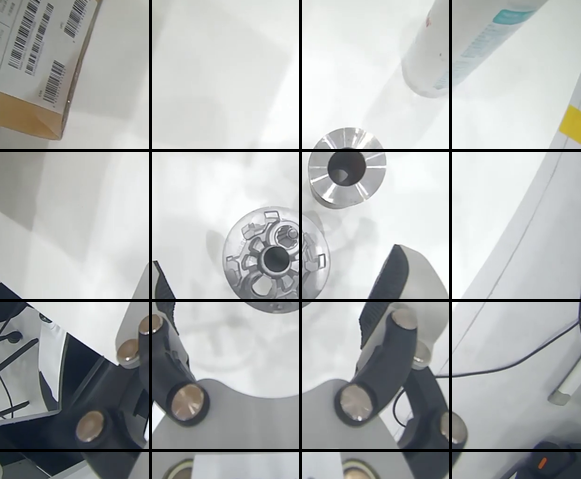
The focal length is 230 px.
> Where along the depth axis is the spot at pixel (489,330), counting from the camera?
Looks like 76.0 cm.
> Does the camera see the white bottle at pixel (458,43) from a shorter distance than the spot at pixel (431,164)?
Yes.
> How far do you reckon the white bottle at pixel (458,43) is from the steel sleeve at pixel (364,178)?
About 7.4 cm, straight-line.
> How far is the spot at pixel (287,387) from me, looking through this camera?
Somewhere near 18.0 cm.
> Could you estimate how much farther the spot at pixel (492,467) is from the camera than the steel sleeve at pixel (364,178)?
Estimated 69.7 cm.
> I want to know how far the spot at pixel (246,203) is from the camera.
16.8 cm or so.
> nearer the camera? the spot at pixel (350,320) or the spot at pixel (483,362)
Should be the spot at pixel (350,320).
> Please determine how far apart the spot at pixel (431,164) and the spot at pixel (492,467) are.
Close to 136.9 cm.
